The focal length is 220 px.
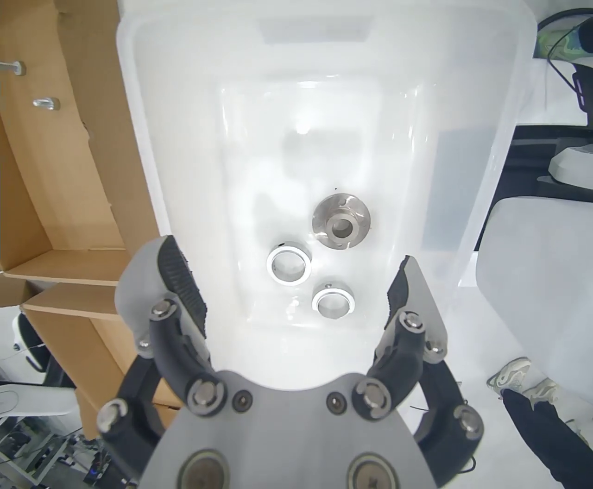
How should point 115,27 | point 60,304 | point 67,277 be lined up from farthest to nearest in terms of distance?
point 60,304 → point 67,277 → point 115,27

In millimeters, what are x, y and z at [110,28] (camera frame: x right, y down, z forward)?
(-150, -183, 164)

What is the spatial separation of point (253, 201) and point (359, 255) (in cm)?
12.5

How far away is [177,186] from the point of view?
0.767 feet

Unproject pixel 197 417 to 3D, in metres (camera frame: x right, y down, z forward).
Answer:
(-0.024, 0.044, 0.055)

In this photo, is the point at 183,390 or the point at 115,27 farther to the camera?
the point at 115,27

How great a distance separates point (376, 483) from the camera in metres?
0.043

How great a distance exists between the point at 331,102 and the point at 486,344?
57.52 inches

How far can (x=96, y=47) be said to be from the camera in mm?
155

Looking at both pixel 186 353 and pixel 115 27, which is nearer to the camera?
pixel 186 353

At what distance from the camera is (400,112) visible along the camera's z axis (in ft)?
0.588

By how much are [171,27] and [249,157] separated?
0.125 m

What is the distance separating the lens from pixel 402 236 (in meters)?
0.222

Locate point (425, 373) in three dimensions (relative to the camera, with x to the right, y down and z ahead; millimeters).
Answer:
(47, 44, 74)

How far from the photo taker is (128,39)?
179mm

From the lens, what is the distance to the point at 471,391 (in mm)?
1263

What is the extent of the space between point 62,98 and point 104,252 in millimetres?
173

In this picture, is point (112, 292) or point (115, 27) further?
point (112, 292)

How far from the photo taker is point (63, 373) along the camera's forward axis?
3.707ft

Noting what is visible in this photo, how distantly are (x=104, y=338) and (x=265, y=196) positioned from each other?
391mm

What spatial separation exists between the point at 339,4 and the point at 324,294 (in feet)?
0.834

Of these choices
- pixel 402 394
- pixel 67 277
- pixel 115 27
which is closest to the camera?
pixel 402 394

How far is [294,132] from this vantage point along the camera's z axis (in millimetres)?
198
